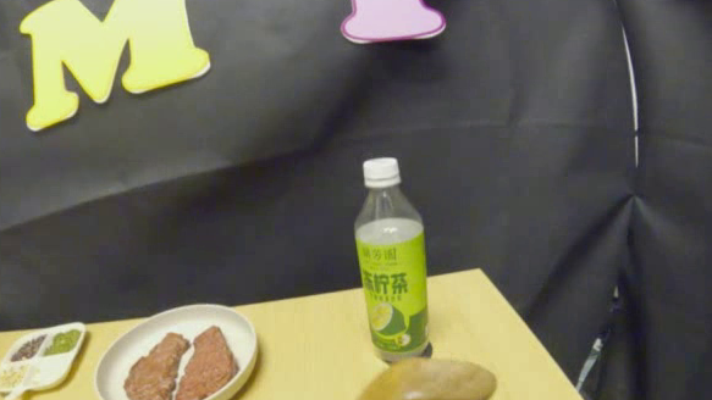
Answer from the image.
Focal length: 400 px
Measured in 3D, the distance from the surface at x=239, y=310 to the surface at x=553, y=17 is 78 cm.
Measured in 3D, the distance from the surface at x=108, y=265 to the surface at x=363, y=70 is 59 cm.
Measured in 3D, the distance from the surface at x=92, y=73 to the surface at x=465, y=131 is 65 cm.
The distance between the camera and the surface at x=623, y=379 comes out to 68 cm.
